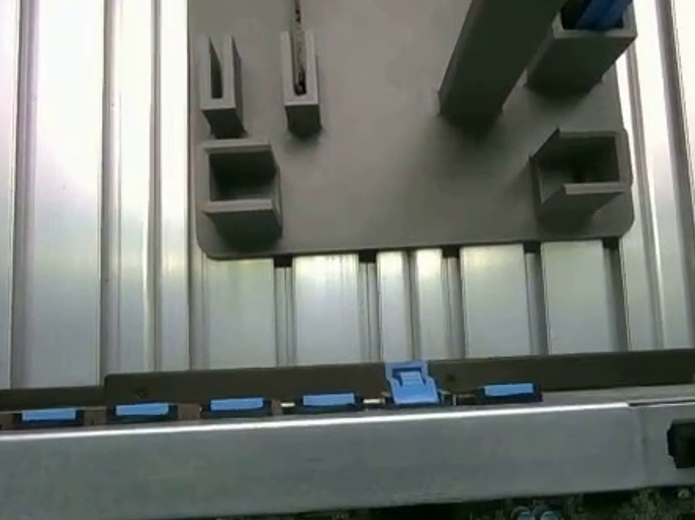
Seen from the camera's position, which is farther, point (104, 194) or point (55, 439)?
point (104, 194)

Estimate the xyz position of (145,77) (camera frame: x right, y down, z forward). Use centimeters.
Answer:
(-9.8, -8.9, 31.6)

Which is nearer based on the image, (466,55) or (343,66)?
(466,55)

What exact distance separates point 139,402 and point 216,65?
0.503 ft

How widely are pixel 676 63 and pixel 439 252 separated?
0.162 meters

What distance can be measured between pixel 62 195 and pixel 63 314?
0.187 feet

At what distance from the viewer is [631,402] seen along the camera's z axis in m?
0.118

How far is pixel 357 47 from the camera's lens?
314mm

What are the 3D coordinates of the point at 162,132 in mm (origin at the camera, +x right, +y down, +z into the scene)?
(-89, -61, 310)

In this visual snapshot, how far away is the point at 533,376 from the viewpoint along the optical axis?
0.896 ft

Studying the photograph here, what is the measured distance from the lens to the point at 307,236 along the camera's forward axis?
0.294m

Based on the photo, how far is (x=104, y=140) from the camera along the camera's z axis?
30.8 centimetres

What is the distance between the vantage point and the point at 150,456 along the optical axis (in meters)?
0.114

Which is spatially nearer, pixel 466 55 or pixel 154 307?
pixel 466 55

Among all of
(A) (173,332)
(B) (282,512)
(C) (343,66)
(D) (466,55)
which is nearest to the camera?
(B) (282,512)

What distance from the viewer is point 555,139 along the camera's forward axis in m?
0.268

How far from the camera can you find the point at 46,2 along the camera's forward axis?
32.3 centimetres

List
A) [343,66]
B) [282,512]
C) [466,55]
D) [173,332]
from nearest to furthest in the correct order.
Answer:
[282,512] → [466,55] → [173,332] → [343,66]

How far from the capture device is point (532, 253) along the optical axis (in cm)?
29.8

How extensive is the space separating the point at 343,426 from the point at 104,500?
4.6cm

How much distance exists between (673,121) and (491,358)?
0.520 ft

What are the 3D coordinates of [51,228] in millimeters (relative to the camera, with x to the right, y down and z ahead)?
(-138, -14, 298)

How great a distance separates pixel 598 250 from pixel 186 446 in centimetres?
24.2
